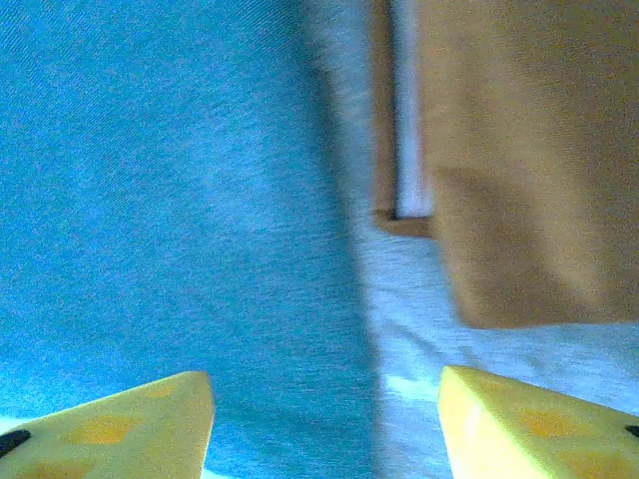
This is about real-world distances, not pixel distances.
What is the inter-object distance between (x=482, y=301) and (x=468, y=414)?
0.09 meters

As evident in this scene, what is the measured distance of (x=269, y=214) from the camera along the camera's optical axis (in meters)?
0.20

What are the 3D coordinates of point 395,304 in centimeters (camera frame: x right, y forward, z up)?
(3.9, 20.4, -3.4)

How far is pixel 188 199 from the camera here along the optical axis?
0.20m

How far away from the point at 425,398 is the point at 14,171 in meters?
0.27

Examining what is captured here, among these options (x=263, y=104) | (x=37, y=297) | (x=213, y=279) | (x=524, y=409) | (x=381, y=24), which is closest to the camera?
(x=524, y=409)

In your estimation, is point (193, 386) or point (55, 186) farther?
point (55, 186)

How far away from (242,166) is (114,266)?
0.324 ft

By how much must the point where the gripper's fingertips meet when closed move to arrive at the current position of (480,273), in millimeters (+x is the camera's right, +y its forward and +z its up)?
(63, 62, 22)

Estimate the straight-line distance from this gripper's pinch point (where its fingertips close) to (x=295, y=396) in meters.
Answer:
0.13

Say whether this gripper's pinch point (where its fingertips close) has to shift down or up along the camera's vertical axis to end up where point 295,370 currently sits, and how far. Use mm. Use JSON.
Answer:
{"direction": "down", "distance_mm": 36}

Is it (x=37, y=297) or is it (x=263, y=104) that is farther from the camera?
(x=37, y=297)

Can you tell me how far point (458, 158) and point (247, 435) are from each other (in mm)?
186

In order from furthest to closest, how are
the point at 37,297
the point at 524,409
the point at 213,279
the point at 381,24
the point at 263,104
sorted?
the point at 37,297
the point at 213,279
the point at 263,104
the point at 381,24
the point at 524,409

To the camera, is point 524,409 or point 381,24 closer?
point 524,409

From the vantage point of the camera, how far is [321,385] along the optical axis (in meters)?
0.21

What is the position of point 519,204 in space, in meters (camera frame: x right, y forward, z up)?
(0.074, 0.145, 0.013)

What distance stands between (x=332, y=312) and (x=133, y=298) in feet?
0.38

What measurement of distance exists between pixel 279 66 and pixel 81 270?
0.16 m

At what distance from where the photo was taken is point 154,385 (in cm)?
8.2

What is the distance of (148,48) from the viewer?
0.639ft

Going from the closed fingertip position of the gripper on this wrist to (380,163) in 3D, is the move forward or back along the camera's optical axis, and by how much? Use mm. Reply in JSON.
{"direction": "forward", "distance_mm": 76}

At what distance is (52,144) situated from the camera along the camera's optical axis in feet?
0.72

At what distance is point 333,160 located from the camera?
198mm

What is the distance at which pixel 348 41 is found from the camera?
0.19 meters

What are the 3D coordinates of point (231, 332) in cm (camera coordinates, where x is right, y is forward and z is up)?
(-4.9, 21.4, -5.1)

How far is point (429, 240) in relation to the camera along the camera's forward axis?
7.60 inches
